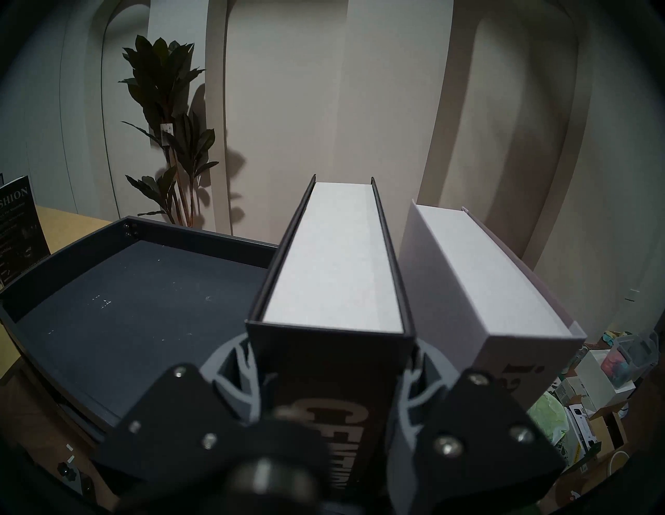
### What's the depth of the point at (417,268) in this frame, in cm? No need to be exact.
That's 17 cm.

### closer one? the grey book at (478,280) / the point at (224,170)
The grey book at (478,280) is closer.

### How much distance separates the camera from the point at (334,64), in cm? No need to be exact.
That's 129 cm.

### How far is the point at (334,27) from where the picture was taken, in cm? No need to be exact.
I'd estimate 120 cm.

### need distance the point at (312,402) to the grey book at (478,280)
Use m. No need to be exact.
The distance is about 0.09 m.

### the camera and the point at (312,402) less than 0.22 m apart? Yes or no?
Yes

